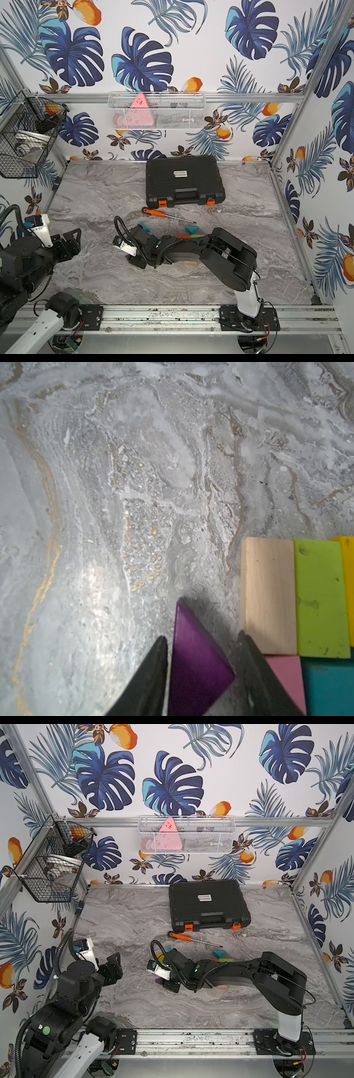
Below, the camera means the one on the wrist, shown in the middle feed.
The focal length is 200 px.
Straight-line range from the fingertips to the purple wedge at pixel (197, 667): 12 mm.
